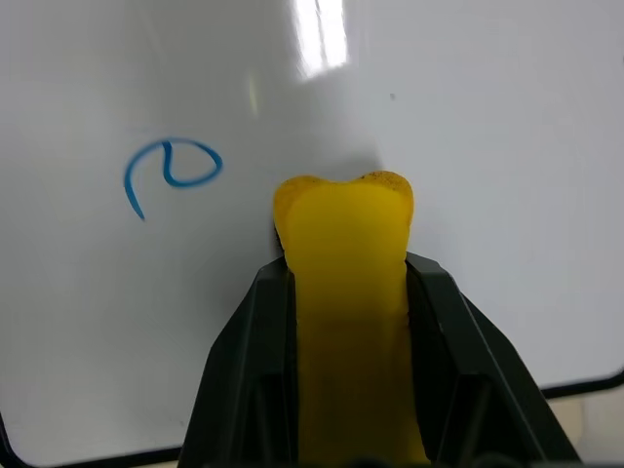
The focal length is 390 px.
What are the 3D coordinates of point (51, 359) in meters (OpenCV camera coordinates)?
(-0.075, 0.037, 0.112)

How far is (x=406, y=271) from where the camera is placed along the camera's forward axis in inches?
3.29

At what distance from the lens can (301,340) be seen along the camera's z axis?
0.260 ft

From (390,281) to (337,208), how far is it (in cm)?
1.9

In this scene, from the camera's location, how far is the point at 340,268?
81 millimetres

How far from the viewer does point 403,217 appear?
0.083 metres

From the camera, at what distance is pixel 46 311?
110 mm

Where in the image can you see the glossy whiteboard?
[467, 117]

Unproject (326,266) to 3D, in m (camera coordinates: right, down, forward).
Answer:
(0.004, 0.007, 0.081)

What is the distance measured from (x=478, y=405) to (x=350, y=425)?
26 millimetres

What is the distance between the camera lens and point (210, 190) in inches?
4.28

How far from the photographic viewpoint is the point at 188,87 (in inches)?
4.08

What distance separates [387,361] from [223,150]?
70 millimetres

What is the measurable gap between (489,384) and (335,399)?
0.099 feet

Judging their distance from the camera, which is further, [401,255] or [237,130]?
[237,130]

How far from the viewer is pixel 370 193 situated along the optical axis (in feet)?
0.271

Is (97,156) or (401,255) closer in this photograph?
(401,255)
